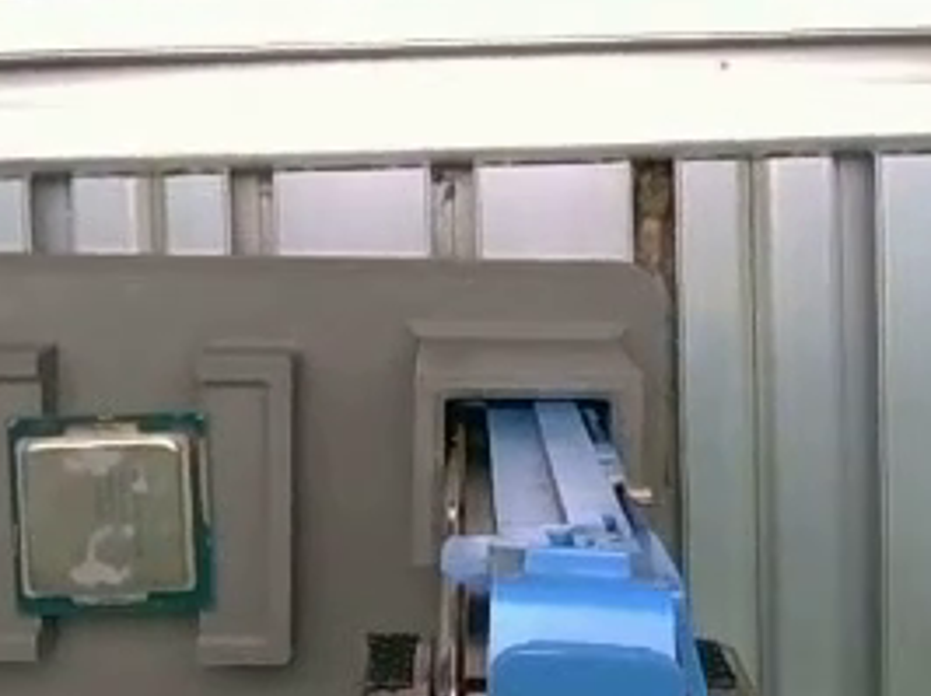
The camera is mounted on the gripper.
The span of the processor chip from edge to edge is 3.5 cm.
